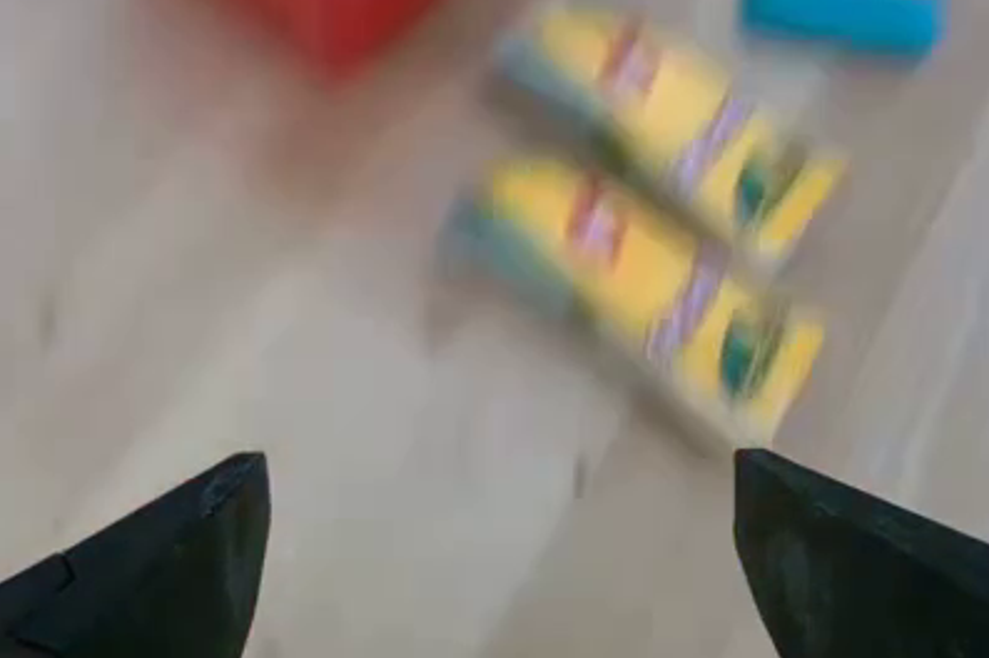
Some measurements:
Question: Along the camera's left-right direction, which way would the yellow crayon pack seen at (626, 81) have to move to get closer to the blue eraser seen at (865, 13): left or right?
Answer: right

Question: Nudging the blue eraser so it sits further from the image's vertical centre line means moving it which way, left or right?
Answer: right

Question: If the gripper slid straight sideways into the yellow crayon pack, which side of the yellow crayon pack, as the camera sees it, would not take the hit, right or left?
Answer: right

